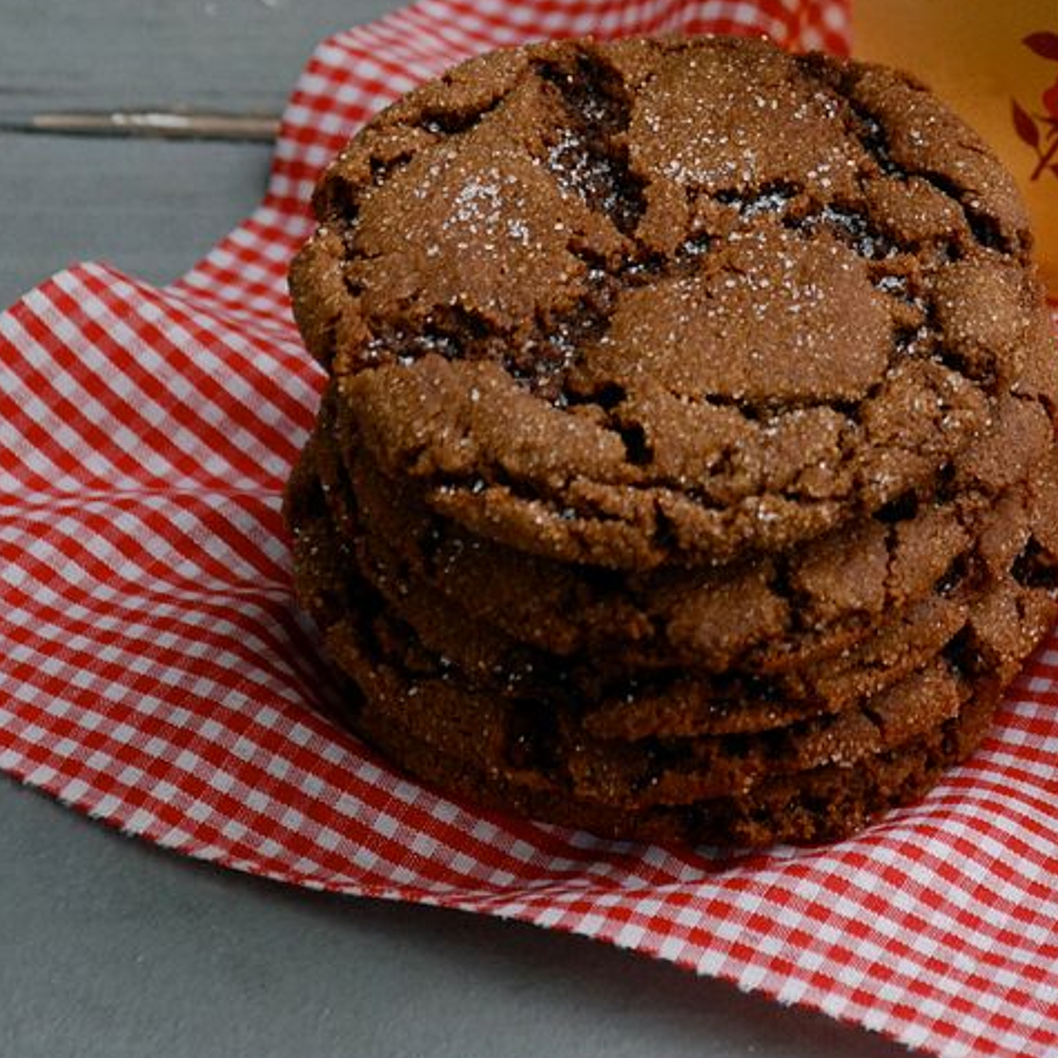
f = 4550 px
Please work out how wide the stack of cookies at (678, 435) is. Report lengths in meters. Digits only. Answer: 0.091
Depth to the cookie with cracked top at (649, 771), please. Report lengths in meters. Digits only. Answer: 0.521
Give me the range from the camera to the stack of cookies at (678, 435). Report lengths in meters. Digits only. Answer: 0.506
